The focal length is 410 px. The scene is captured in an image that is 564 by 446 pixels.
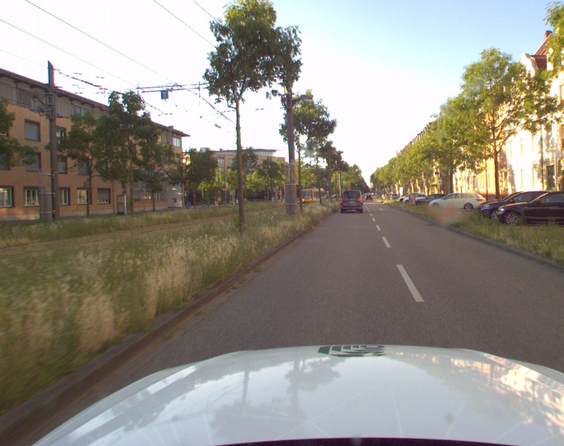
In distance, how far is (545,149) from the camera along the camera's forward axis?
33.2 metres

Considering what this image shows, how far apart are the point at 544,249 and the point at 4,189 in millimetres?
47061

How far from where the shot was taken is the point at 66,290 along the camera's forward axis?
4.98 meters

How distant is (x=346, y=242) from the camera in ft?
41.8

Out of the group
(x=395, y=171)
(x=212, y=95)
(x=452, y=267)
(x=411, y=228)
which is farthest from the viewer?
(x=395, y=171)

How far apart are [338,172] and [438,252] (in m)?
65.4

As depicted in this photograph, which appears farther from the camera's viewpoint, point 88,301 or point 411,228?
point 411,228

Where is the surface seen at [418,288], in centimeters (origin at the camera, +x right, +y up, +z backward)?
(219, -103, -628)

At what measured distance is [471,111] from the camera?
69.3 feet

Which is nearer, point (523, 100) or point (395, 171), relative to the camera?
point (523, 100)

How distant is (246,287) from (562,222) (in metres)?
12.3

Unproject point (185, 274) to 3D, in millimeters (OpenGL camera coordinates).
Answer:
(-1389, -742, -6519)

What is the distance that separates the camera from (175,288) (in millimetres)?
5898

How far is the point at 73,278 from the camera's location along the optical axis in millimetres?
5333

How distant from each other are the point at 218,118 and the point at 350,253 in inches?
579

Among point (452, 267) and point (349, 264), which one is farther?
point (349, 264)

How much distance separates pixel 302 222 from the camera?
1643 cm

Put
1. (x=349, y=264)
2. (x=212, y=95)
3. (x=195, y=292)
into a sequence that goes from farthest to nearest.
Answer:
(x=212, y=95) → (x=349, y=264) → (x=195, y=292)

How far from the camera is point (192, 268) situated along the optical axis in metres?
7.01

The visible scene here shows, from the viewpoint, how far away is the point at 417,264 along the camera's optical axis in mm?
8531

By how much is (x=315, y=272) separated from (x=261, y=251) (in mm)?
2354

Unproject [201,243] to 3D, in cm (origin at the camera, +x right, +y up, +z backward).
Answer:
(-148, -37, -831)

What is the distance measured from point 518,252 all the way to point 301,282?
5.82 m
